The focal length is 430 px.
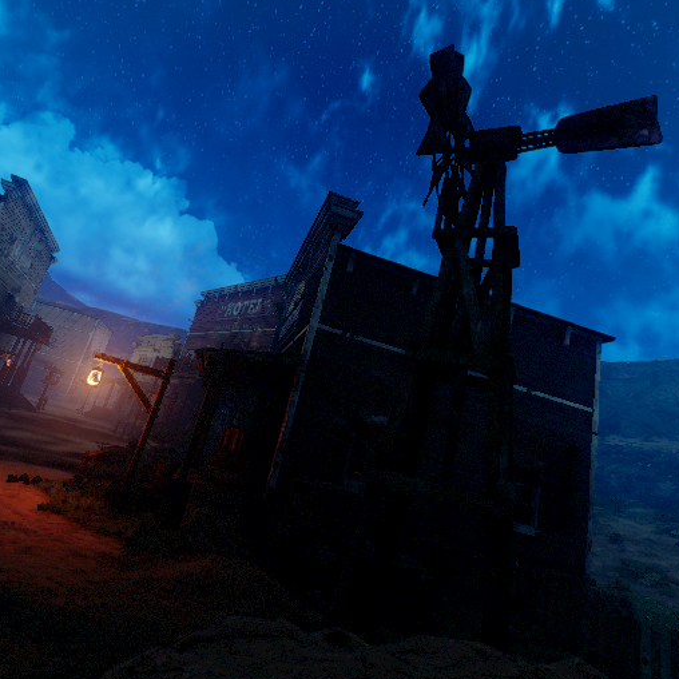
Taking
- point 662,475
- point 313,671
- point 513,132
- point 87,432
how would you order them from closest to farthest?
point 313,671
point 513,132
point 87,432
point 662,475

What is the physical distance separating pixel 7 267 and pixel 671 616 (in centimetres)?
3744

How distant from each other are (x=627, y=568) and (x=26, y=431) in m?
29.7

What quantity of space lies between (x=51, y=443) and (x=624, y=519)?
38099 millimetres

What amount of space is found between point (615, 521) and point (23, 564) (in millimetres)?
37710

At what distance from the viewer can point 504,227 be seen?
5282 mm

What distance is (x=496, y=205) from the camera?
566 centimetres

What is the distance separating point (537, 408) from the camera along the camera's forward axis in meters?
11.6

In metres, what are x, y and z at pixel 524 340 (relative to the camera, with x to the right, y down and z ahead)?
(4.92, -0.04, 11.85)

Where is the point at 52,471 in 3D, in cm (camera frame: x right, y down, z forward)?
(-771, 350, 1123)

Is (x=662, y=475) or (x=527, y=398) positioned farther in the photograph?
(x=662, y=475)

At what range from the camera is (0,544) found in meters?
5.82

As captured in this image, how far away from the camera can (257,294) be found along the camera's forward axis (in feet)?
103

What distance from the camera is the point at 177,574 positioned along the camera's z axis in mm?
6070

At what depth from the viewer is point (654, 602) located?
56.6 feet

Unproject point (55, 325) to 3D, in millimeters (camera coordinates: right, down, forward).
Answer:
(-36710, -1925, 52786)

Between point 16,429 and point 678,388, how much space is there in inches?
2917

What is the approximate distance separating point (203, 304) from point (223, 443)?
94.1ft

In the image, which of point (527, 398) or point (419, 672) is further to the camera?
point (527, 398)

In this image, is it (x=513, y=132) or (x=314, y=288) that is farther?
(x=314, y=288)

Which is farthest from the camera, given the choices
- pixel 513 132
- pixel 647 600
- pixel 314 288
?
pixel 647 600

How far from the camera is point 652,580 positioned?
22.5 m

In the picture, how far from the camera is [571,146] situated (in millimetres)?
5797
